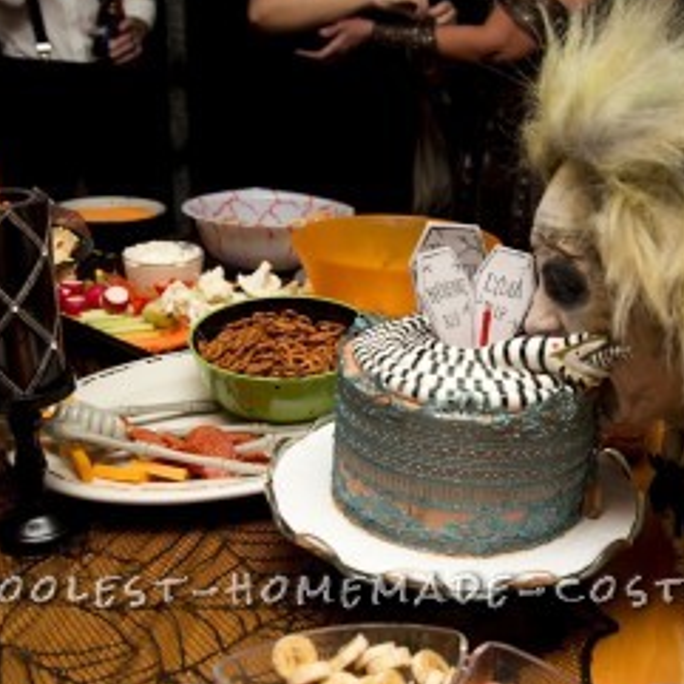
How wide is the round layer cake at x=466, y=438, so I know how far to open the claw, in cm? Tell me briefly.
Looks like 18.4 centimeters.

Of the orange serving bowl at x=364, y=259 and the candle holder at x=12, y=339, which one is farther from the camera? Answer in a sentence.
It's the orange serving bowl.

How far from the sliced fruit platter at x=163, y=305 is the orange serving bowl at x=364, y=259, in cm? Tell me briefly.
Straight line: 23.5 centimeters.

